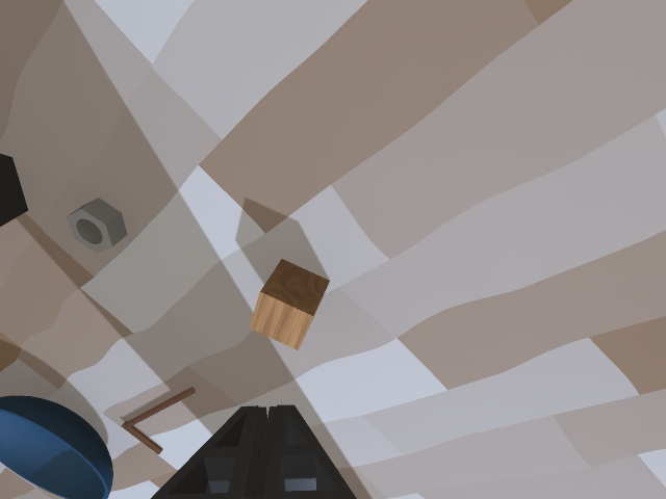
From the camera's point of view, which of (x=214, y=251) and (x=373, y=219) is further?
(x=214, y=251)

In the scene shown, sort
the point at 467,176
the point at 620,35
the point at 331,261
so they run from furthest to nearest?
the point at 331,261 → the point at 467,176 → the point at 620,35

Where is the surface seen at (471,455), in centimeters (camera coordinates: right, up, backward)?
(6.6, -9.9, -21.3)

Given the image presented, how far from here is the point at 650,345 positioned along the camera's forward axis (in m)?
0.15

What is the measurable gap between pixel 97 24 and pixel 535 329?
18.2 cm

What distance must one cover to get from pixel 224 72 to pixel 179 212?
0.206ft

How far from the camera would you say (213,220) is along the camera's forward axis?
6.95 inches

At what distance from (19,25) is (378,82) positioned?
12.6 centimetres

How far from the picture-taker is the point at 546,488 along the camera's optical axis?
21.0cm

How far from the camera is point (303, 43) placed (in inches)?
5.07

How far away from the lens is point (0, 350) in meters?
0.29

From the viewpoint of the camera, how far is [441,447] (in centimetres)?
21.6

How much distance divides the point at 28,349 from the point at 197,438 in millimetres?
120

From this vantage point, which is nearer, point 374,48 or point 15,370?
point 374,48

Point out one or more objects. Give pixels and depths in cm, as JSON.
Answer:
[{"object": "nut", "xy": [103, 219], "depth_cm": 18.1}, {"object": "cube", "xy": [288, 304], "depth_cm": 16.0}, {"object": "hex key", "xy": [150, 413], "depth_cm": 27.2}, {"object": "bowl", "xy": [51, 453], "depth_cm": 34.2}]

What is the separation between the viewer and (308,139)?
0.14m

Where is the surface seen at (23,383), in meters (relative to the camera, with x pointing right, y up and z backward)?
(-0.215, -0.093, -0.309)

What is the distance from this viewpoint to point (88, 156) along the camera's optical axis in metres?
0.18
